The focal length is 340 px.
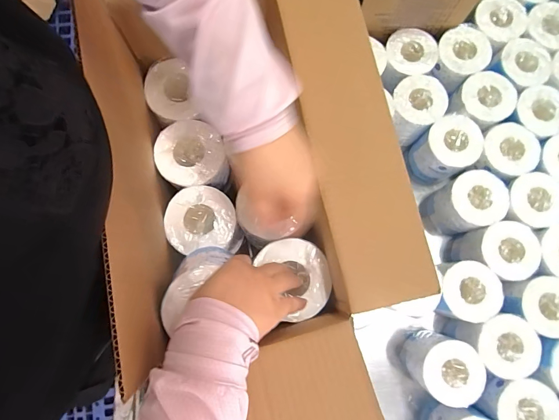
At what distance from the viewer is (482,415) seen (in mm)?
536

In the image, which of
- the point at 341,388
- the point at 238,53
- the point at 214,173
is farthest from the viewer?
the point at 214,173

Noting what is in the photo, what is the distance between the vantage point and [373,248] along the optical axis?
373 millimetres

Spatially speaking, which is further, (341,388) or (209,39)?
(341,388)

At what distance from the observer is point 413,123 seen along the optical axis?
0.630 metres

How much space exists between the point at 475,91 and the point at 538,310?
0.399m

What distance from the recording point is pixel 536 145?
24.04 inches

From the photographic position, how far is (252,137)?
27.9 centimetres

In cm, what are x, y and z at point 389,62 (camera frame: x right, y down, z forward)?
(21.4, -28.7, 65.4)

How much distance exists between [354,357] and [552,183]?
52.2 cm

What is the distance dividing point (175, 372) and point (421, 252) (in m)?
0.271

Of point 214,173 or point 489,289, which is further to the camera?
point 489,289

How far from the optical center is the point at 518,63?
64.6 centimetres

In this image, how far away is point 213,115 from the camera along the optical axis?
0.291 metres

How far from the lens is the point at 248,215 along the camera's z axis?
465mm

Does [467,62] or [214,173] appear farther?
[467,62]

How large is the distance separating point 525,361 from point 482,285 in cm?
12.7

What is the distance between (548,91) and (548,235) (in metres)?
0.275

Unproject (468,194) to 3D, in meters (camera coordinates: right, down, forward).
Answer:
(0.333, -0.028, 0.592)

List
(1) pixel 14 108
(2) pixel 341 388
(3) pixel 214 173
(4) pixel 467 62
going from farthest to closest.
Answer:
(4) pixel 467 62, (3) pixel 214 173, (2) pixel 341 388, (1) pixel 14 108

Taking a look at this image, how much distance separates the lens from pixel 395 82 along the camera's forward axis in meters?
0.652

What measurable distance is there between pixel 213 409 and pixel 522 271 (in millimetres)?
559

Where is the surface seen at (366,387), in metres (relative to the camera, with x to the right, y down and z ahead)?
(0.082, 0.168, 0.318)
